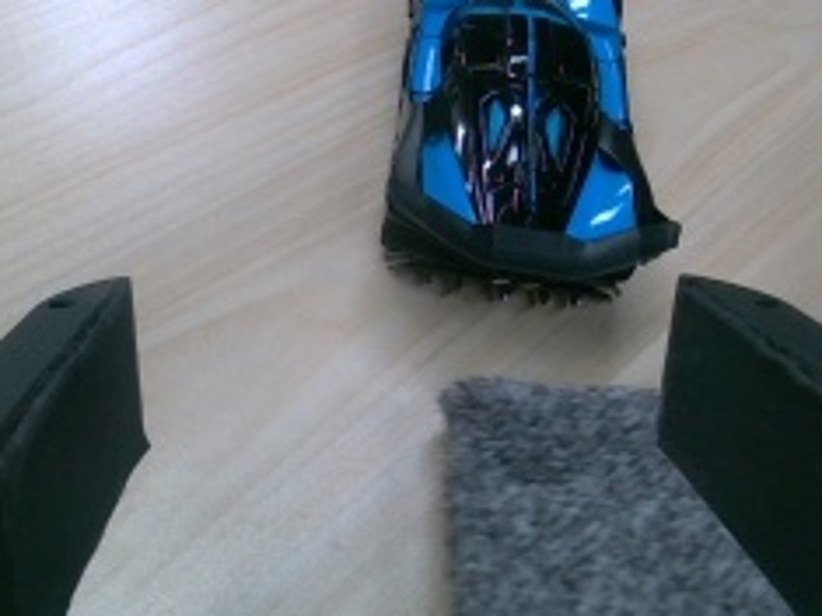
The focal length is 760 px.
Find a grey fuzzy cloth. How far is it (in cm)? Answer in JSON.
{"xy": [617, 600], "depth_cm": 15.4}
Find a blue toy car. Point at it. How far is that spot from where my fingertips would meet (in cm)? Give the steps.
Where the fingertips would meet: at (390, 327), depth ≈ 11.4 cm
Blue toy car: at (522, 211), depth ≈ 18.4 cm
Ahead = object depth − fingertip depth = 18.4 − 11.4 = 7.0 cm
Right of the fingertips ≈ 3.8 cm
Down from the fingertips ≈ -2.3 cm
Distance = √(ahead² + right² + down²) = √(7.0² + 3.8² + (-2.3)²) = 8.3 cm
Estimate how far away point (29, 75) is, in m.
0.240
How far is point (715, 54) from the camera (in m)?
0.267
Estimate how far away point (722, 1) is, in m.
0.286
